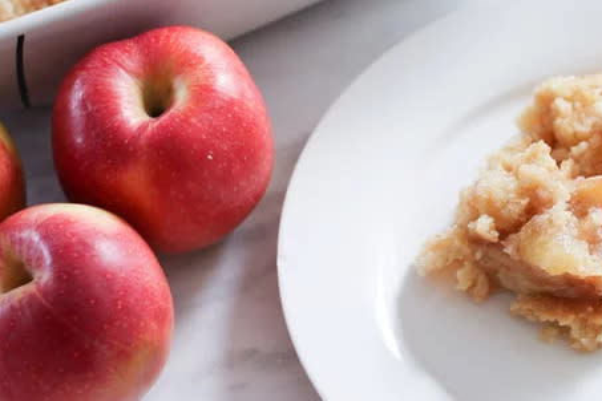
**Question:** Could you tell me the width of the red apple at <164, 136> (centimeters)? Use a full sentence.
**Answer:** The true width of the red apple at <164, 136> is 7.3 cm.

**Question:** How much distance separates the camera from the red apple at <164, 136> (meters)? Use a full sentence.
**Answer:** The red apple at <164, 136> has a depth from the camera of 0.535 m.

